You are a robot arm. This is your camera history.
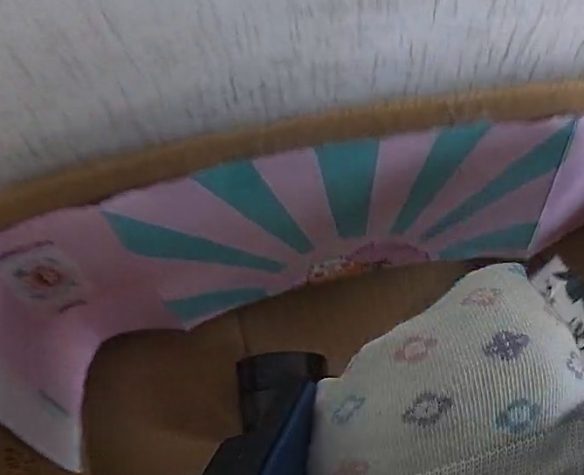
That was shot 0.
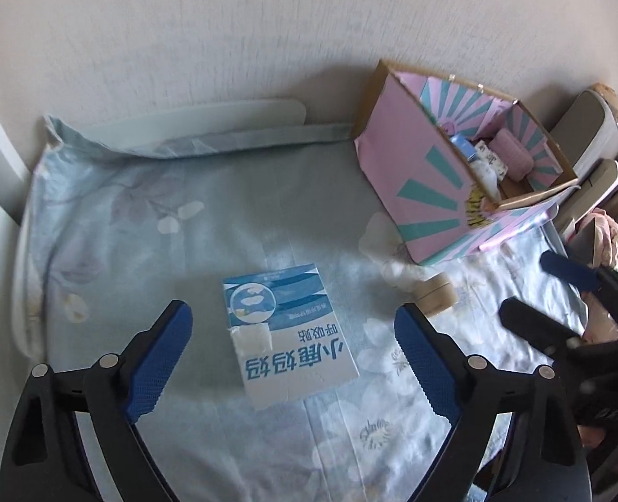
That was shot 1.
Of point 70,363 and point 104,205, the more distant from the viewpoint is point 104,205.
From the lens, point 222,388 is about 170mm away.
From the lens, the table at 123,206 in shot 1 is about 202mm away.
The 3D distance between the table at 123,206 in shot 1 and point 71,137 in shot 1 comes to 113mm.
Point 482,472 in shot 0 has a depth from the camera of 87mm.
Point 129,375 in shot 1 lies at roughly 68mm from the camera.
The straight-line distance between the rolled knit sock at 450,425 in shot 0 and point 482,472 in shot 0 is 11mm.
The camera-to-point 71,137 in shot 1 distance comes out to 187mm.
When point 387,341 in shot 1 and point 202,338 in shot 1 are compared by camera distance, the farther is point 387,341 in shot 1.
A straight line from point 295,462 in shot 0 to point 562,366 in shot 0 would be 57mm long.
